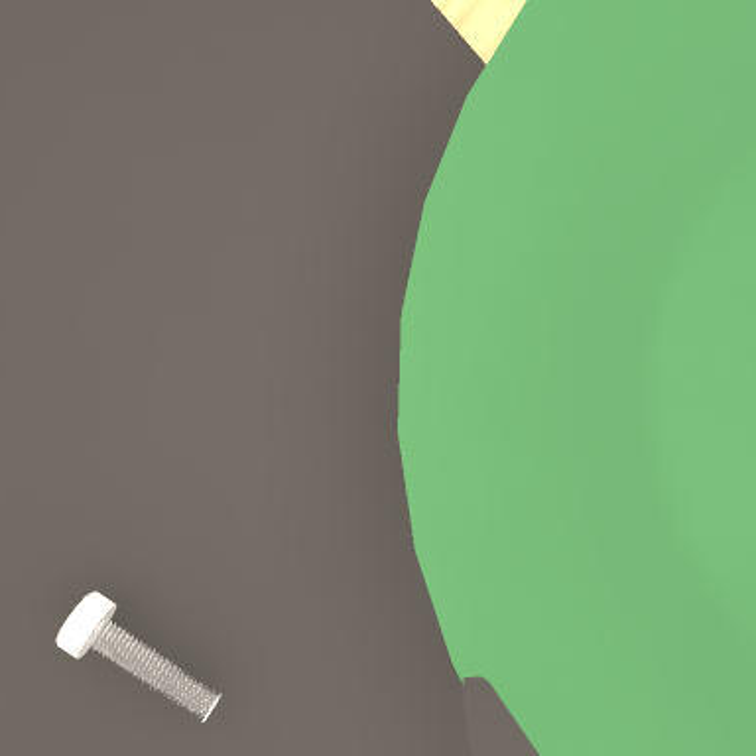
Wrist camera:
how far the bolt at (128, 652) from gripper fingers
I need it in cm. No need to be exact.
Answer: 4 cm
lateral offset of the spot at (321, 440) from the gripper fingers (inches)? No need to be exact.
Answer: 1 in to the right
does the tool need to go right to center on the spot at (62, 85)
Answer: no
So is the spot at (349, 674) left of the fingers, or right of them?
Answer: right
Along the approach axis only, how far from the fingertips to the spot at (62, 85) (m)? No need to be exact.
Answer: 0.08 m
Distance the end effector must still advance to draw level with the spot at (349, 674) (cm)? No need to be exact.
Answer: 4 cm
